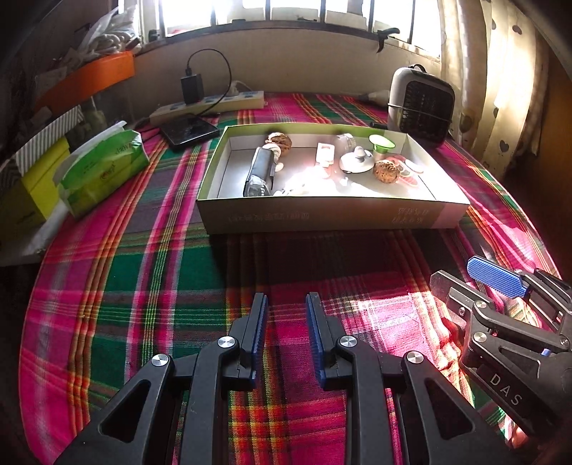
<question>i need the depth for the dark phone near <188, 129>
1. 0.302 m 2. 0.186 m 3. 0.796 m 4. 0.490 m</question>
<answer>1</answer>
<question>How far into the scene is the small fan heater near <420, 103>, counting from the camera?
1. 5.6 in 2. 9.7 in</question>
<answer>2</answer>
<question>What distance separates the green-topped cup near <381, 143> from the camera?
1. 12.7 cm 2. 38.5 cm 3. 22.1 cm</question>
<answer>3</answer>
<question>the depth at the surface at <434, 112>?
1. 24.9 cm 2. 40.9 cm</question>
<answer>1</answer>
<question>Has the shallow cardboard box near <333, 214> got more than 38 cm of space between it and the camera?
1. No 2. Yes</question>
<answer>1</answer>
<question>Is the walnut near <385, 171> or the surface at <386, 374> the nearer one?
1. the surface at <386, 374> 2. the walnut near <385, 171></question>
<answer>1</answer>
